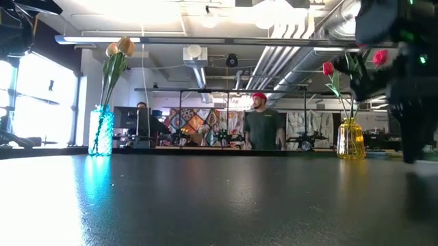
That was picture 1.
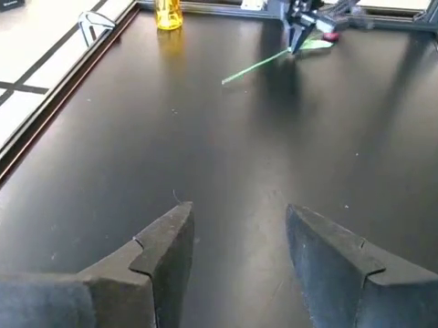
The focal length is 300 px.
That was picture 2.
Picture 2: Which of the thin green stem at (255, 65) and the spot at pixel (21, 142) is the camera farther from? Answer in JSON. {"estimate": "thin green stem at (255, 65)"}
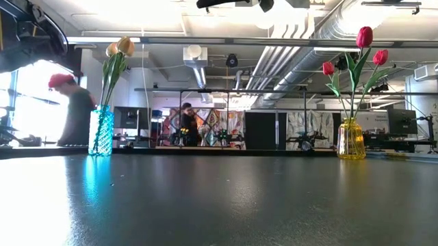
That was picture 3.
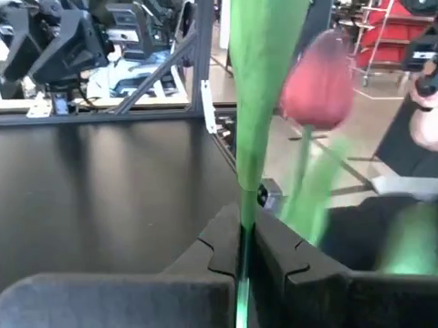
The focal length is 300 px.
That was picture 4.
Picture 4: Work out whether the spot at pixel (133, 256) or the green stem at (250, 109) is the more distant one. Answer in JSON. {"estimate": "spot at pixel (133, 256)"}
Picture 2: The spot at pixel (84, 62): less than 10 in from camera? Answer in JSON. {"estimate": false}
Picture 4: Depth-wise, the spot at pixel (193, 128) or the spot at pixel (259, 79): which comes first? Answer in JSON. {"estimate": "spot at pixel (259, 79)"}
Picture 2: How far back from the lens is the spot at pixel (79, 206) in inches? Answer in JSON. {"estimate_in": 16.2}
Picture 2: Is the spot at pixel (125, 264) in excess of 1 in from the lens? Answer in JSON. {"estimate": true}
